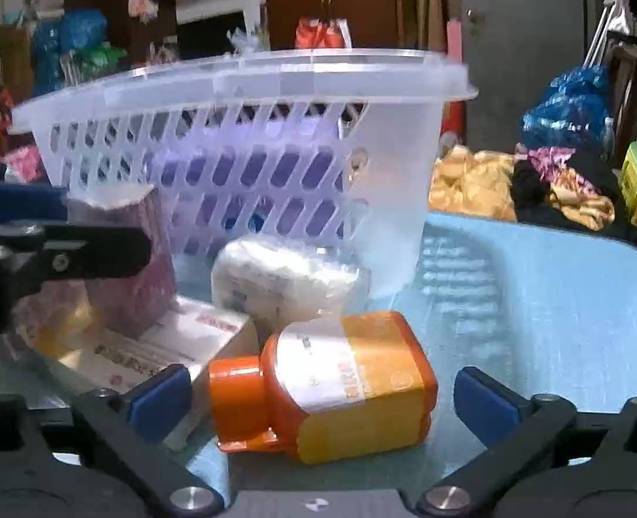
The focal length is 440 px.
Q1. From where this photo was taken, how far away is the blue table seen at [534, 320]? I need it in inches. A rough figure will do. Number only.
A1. 8

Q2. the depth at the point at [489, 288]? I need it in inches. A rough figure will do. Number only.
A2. 10

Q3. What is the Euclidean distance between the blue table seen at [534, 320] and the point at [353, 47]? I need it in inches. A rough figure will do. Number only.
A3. 90

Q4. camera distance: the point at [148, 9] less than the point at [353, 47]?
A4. No

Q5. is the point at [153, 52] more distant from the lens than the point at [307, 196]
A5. Yes

